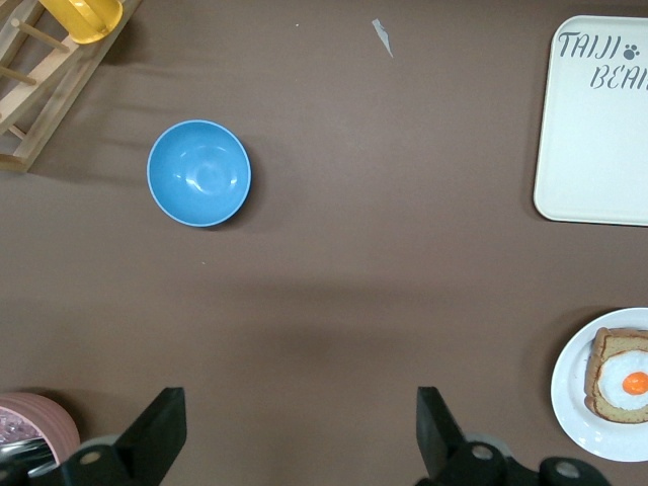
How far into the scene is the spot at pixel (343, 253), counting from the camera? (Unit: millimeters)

I'd say 554 millimeters.

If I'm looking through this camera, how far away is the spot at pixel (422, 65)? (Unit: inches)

Somewhere near 20.6 inches.

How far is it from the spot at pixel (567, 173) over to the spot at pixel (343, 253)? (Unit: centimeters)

Best guess: 32.4 centimeters.

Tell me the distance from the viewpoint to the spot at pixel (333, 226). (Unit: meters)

The spot at pixel (333, 226) sits about 0.550 meters away.

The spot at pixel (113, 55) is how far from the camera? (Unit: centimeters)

Maybe 53.4 centimeters.

